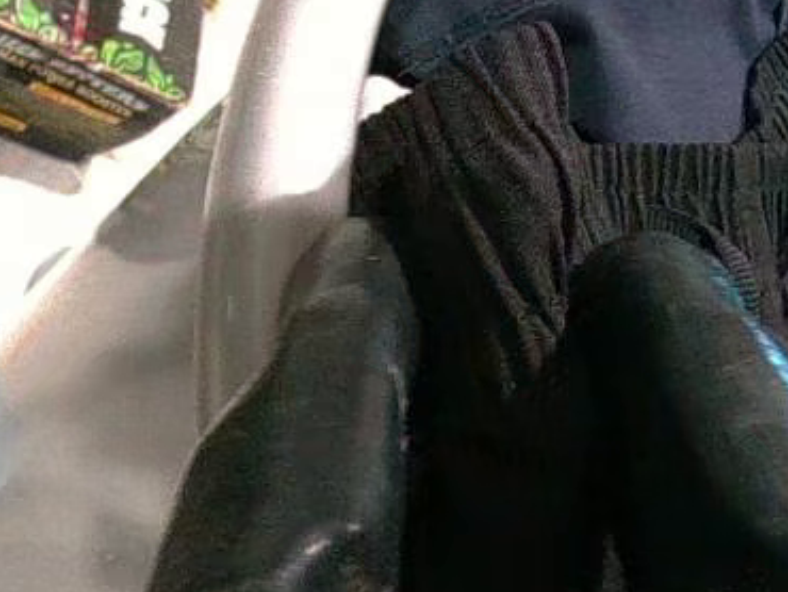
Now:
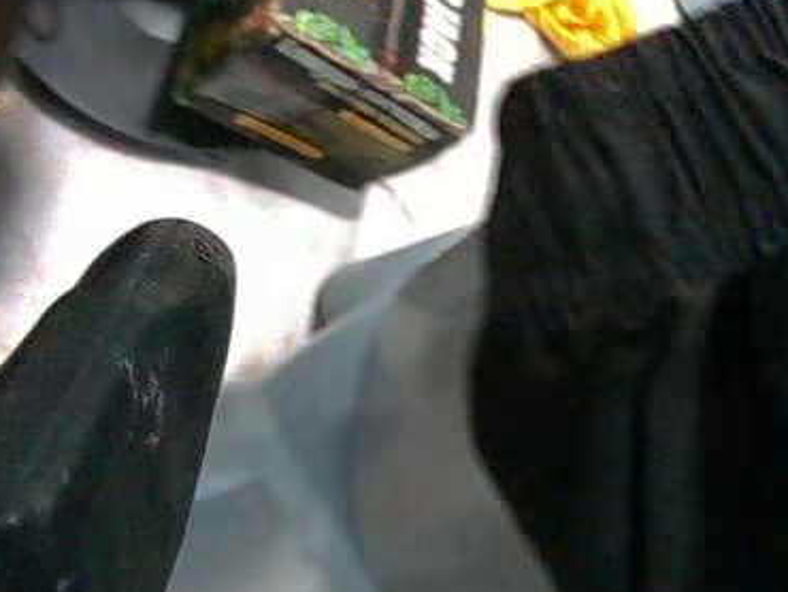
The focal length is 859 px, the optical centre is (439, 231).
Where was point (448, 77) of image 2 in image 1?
[158, 42]
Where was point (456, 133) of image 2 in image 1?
[169, 104]
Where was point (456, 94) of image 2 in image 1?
[169, 61]
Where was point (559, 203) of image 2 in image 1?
moved
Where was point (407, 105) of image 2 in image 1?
[106, 76]
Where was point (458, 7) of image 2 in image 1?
out of view
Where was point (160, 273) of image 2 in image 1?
on the gripper
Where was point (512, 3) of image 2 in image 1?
out of view
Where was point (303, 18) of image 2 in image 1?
out of view
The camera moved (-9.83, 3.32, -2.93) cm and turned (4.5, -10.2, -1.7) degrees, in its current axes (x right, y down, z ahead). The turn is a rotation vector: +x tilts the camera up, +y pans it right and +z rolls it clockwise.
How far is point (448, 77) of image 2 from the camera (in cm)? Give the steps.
Match in image 1: (158, 42)
Lens distortion: small
Corrected for the turn = (158, 42) rotated by (-4.5, 10.2, 1.7) degrees = (327, 112)
Disparity in x = 327 - 448 = -121 px
Pixels from centre = 327 - 439 = -112 px
Depth = (focal length * move right - pixels from centre * move ahead) / disparity = (859 * (-9.83) - (-112) * (-2.93)) / (-121) = (-8443.97 - 328.16) / (-121) = -8772.13 / (-121) = 72.5 cm
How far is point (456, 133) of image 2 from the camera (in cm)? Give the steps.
Match in image 1: (169, 104)
Lens distortion: small
Corrected for the turn = (169, 104) rotated by (-4.5, 10.2, 1.7) degrees = (334, 171)
Disparity in x = 334 - 456 = -122 px
Pixels from centre = 334 - 439 = -105 px
Depth = (focal length * move right - pixels from centre * move ahead) / disparity = (859 * (-9.83) - (-105) * (-2.93)) / (-122) = (-8443.97 - 307.65) / (-122) = -8751.62 / (-122) = 71.7 cm
